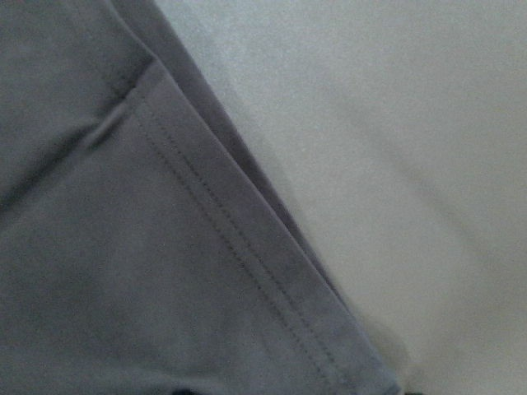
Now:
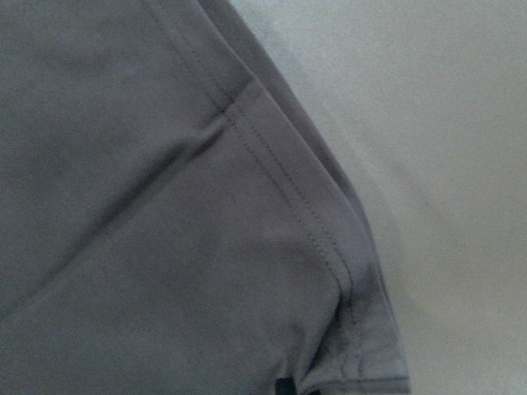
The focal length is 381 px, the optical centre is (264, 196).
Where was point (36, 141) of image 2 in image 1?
out of view
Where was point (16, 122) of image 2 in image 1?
out of view
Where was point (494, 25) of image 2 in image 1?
[463, 25]
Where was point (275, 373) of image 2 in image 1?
out of view
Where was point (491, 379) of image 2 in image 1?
out of view
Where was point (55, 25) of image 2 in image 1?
out of view
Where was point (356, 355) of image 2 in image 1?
out of view
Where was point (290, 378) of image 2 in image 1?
out of view
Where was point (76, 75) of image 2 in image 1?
out of view
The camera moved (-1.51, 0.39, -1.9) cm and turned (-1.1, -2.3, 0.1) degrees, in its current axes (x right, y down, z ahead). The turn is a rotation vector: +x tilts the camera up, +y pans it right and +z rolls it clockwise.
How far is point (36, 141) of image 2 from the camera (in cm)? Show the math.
In image 1: out of view, so can't triangulate
Estimated depth ~ 17.6 cm
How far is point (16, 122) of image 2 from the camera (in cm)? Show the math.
In image 1: out of view, so can't triangulate
Estimated depth ~ 17.7 cm
